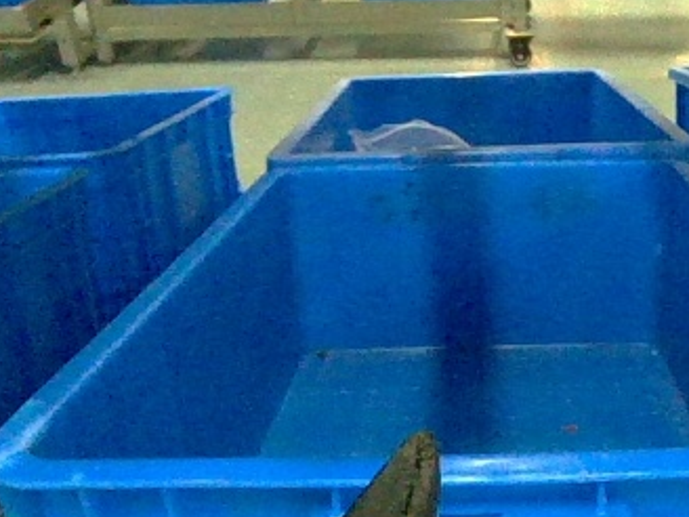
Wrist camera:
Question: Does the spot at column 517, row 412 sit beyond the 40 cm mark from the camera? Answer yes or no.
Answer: yes

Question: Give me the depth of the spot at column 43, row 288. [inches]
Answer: 26.6 in

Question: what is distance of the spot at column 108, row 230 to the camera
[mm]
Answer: 786 mm

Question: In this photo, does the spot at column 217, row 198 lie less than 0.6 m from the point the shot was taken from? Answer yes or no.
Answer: no

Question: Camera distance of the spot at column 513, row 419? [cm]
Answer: 60.4 cm

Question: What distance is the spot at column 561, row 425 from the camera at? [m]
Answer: 0.587 m

